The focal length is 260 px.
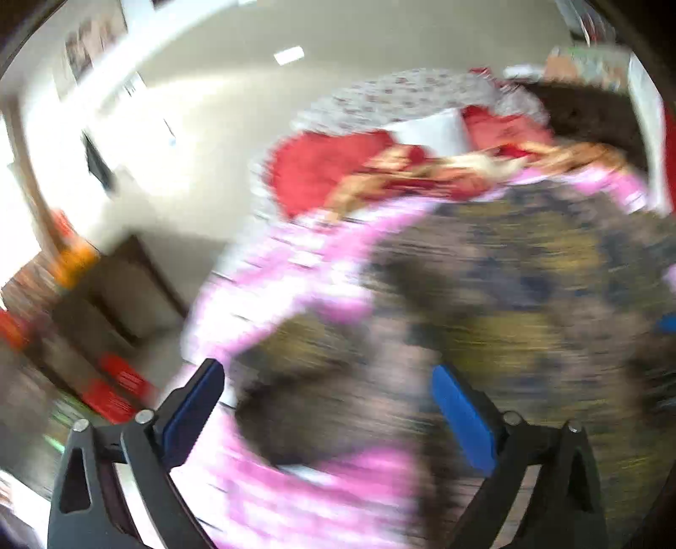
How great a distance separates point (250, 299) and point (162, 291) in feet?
5.091

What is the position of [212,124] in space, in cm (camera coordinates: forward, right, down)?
(102.5, -58.2, -83.3)

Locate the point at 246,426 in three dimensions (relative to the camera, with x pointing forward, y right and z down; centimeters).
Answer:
(20.7, -7.4, 12.8)

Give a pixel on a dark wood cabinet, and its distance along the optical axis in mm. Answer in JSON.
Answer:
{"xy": [113, 295], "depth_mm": 1543}

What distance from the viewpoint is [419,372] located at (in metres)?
0.172

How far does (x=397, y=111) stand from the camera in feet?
2.485

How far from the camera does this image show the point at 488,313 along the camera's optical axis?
0.219 metres

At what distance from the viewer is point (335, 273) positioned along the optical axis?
0.329 m

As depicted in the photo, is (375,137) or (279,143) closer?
(375,137)

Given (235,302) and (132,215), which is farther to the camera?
(132,215)

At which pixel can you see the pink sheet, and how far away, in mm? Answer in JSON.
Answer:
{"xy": [295, 278], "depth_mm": 346}

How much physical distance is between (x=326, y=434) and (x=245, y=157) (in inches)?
51.30

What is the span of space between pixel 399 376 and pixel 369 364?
0.131 ft

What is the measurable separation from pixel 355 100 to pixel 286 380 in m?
0.963

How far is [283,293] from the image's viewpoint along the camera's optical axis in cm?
34.0

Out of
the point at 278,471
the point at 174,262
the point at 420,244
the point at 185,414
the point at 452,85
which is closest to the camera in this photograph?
the point at 185,414

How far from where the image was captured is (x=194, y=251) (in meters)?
1.439

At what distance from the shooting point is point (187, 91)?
897 millimetres

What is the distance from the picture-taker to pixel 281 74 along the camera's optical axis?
90.4 cm
